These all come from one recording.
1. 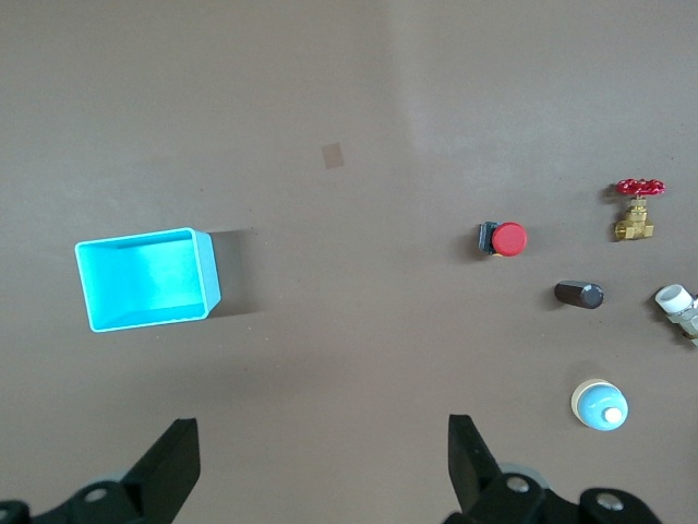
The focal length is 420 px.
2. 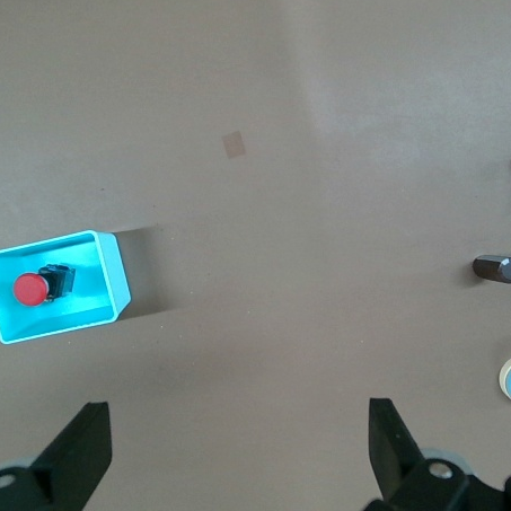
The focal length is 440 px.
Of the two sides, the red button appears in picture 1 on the right.
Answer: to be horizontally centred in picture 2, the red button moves right.
